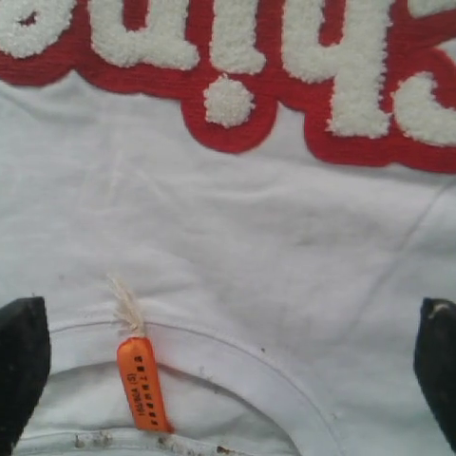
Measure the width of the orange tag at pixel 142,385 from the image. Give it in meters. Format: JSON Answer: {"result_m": 0.014}
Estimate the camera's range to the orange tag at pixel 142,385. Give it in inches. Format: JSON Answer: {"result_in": 7.6}
